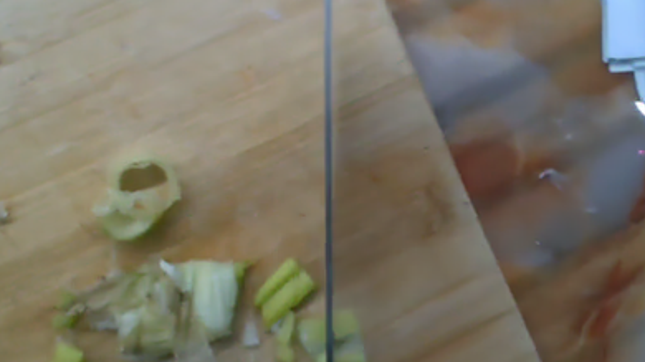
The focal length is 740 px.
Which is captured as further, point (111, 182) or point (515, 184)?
point (515, 184)

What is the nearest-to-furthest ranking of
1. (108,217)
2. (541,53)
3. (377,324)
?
1. (108,217)
2. (377,324)
3. (541,53)

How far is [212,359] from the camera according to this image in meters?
0.26

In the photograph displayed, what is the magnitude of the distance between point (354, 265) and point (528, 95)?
102mm

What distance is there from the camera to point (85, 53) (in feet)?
0.84

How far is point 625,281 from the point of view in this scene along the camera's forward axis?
31.7 centimetres

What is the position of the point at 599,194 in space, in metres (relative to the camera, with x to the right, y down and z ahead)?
(0.117, 0.006, 0.312)

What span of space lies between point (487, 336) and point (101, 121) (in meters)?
0.16

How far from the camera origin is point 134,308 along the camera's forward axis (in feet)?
0.83

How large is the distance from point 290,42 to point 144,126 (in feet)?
0.19

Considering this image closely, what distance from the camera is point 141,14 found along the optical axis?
0.845 feet

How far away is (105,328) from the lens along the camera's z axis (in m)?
0.26

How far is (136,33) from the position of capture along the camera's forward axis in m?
0.26

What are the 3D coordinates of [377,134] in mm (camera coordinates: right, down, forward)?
(21, -17, 276)

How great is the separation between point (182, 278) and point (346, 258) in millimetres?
60

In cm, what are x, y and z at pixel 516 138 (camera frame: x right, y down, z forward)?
(8.0, -1.8, 30.4)

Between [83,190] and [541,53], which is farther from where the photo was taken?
[541,53]

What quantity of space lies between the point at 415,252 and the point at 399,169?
0.03 meters

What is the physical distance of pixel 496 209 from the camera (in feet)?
1.00

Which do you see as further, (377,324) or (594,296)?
(594,296)

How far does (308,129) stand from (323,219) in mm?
33

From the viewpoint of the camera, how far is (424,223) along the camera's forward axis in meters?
0.28

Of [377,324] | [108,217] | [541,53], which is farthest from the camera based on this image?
[541,53]
